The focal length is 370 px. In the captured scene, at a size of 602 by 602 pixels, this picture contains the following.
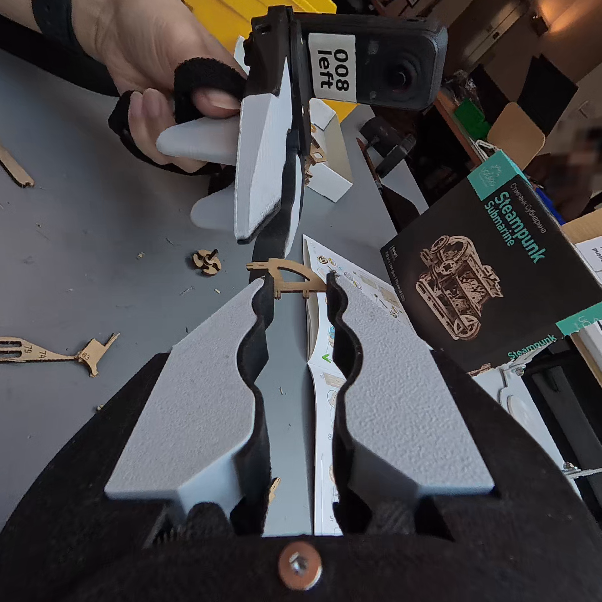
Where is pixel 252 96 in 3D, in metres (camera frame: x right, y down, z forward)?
(-0.020, -0.085, 0.155)

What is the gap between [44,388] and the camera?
172 mm

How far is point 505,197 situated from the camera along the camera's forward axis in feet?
1.18

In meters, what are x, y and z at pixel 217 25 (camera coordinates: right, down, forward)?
(-0.105, -0.347, 0.476)

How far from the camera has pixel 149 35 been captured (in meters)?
0.21

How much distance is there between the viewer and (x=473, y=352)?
0.35m

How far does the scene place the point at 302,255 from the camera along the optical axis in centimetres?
36.5

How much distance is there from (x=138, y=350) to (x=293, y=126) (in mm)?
156

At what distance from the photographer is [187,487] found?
63 millimetres

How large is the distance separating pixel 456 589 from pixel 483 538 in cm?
1.2

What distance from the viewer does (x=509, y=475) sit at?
2.53 inches

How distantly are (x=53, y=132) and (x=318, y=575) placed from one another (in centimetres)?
31.0

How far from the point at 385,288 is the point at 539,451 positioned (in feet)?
1.22

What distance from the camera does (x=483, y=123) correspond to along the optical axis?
217.7 centimetres

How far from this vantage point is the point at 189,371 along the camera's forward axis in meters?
0.09

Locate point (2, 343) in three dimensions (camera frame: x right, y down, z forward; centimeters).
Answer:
(-13.8, 2.0, 17.1)

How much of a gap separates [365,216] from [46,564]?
504 millimetres
